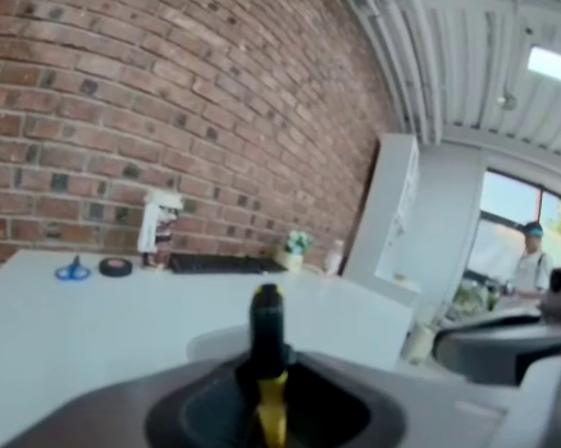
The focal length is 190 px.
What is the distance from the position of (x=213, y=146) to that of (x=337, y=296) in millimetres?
639

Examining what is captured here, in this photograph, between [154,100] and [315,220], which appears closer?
[154,100]

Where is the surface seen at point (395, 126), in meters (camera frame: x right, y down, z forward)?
(1.234, -1.094, 1.890)

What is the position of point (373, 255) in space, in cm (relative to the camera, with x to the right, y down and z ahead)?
(69.7, 21.9, 136.3)

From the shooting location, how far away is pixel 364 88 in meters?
1.209

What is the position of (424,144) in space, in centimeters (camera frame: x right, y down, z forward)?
(187.5, -110.6, 220.2)

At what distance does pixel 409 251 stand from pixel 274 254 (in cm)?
208.1

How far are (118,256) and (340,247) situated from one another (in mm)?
848

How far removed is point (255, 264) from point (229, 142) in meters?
0.419

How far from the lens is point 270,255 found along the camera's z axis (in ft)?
2.881

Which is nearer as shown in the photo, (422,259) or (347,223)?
(347,223)

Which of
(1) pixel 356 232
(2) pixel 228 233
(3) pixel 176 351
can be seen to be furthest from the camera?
(1) pixel 356 232

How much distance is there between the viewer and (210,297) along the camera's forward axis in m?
0.368

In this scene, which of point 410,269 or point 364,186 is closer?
point 364,186

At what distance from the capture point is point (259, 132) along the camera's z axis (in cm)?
68.5

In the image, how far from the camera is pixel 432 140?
2088 millimetres

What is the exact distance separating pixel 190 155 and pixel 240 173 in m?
0.187

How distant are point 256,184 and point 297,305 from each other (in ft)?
1.527

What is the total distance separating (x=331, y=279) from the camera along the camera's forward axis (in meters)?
0.853

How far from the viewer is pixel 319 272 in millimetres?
923

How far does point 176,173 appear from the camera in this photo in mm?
503

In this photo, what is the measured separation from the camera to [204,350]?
12.7 centimetres

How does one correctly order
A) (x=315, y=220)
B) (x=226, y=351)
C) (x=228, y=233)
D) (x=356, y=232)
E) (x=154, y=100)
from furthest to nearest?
(x=356, y=232) > (x=315, y=220) > (x=228, y=233) > (x=154, y=100) > (x=226, y=351)
